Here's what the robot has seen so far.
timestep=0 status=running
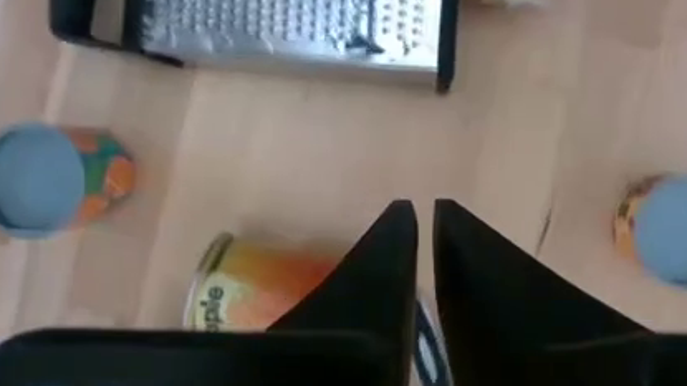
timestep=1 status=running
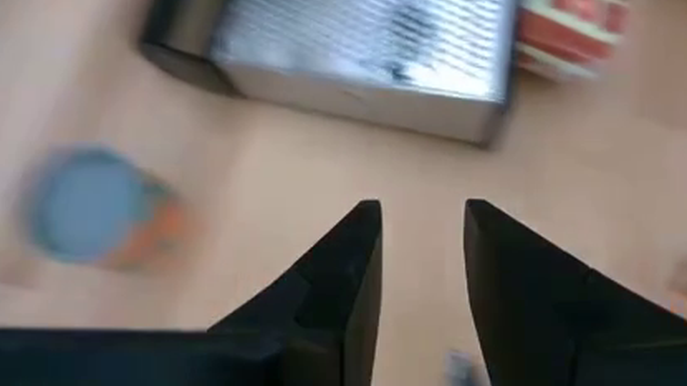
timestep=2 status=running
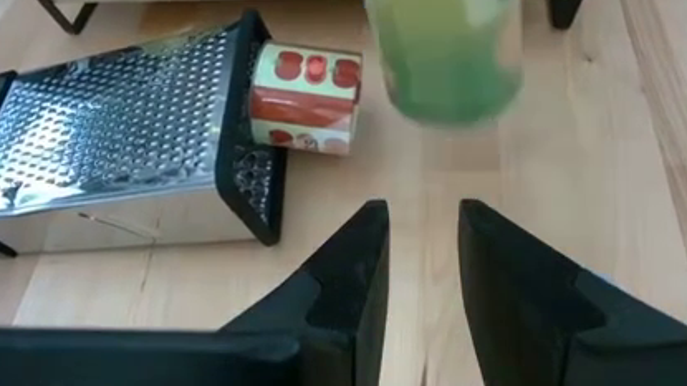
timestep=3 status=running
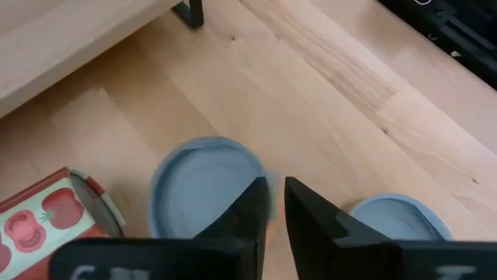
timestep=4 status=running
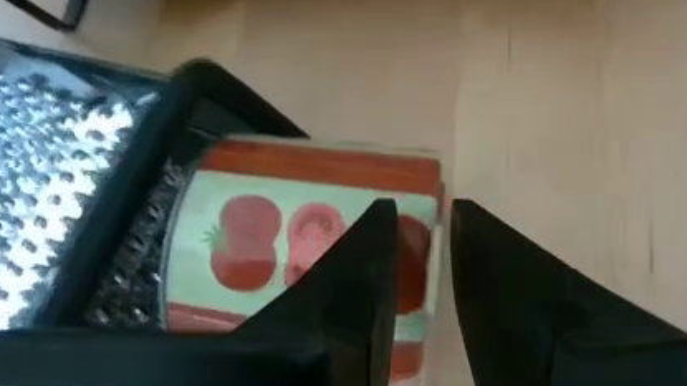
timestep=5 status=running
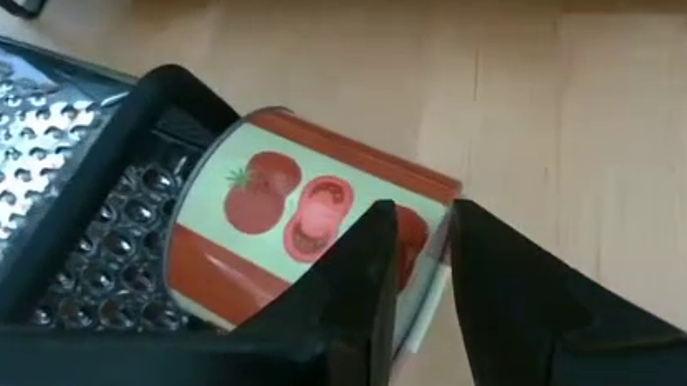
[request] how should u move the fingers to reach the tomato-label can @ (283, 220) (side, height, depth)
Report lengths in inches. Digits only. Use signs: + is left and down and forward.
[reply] (1.1, 0.1, 0.2)
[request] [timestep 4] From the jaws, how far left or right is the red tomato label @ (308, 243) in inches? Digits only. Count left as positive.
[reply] 0.9
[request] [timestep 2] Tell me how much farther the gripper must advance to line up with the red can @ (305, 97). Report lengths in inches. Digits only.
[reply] 7.4
